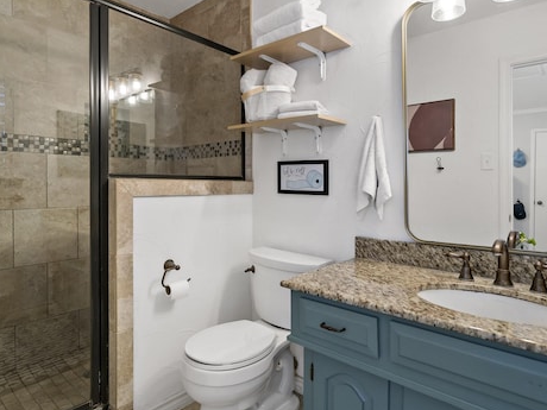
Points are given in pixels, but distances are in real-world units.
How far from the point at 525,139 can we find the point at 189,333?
182 cm

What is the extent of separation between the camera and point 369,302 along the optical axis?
1.08m

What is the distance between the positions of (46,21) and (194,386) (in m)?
1.87

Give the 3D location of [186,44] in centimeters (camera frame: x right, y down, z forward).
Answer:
(-51, -94, 199)

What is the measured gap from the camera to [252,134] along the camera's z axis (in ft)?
7.39

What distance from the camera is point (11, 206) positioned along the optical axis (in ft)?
5.96

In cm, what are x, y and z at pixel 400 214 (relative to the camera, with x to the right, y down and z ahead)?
(59, 4, 161)

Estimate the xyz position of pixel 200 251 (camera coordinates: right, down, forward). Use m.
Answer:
(-0.41, 0.26, 1.98)

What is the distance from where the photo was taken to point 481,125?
1.34 m

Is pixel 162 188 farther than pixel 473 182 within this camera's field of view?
Yes

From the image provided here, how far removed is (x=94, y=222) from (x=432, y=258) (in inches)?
61.0

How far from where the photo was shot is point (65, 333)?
188cm

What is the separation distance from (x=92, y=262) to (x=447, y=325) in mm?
1529

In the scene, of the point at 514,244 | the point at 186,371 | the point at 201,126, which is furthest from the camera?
the point at 201,126

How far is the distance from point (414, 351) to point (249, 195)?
1.45 m

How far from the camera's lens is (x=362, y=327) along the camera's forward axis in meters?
1.12

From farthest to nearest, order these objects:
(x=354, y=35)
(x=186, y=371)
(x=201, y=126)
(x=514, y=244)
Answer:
(x=201, y=126), (x=354, y=35), (x=186, y=371), (x=514, y=244)

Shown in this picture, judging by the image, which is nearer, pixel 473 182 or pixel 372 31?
pixel 473 182

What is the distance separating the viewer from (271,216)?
85.6 inches

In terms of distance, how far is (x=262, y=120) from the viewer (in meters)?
1.83

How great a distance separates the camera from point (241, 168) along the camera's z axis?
7.49 ft

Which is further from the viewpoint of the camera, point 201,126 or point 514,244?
point 201,126

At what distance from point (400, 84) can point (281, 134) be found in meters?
0.74
